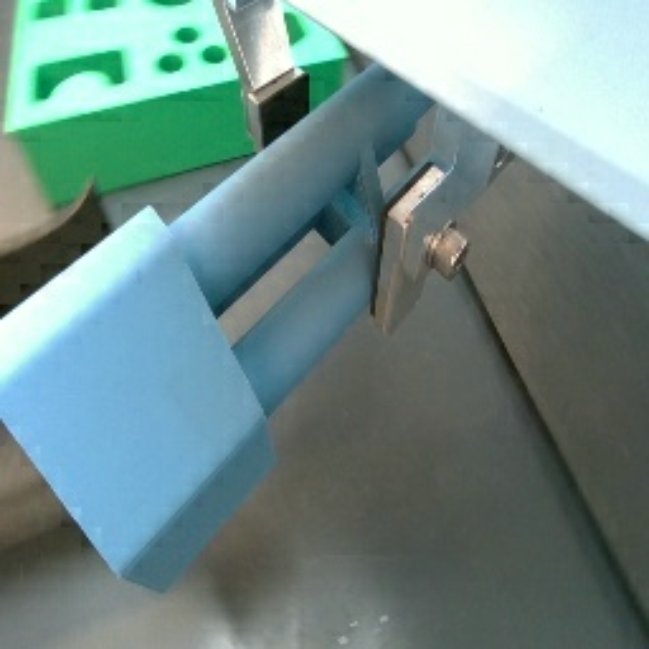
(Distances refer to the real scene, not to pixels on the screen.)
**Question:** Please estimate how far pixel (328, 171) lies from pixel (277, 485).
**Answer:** ~0.135 meters

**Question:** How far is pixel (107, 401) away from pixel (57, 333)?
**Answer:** ~0.013 meters

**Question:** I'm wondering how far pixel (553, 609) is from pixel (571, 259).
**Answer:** ~0.134 meters

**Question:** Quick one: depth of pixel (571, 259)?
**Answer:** ~0.215 meters

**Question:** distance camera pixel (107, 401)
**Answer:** ~0.076 meters

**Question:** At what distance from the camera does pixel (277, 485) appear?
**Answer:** ~0.203 meters

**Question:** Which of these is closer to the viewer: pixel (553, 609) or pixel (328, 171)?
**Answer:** Pixel (328, 171)

